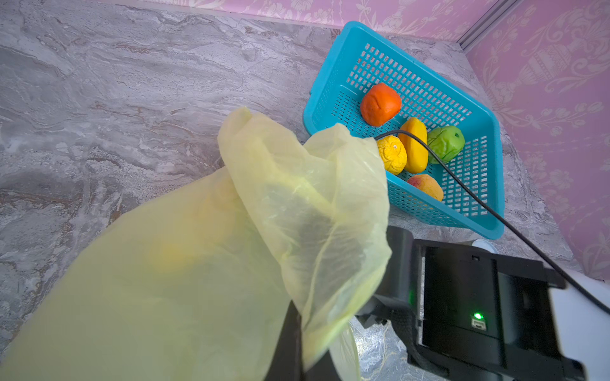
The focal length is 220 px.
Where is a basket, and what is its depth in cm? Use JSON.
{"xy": [365, 61], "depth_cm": 42.6}
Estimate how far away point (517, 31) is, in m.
0.617
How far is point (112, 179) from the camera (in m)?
0.289
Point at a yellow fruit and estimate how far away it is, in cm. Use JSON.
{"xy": [392, 154], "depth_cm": 36.9}
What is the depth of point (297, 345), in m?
0.067
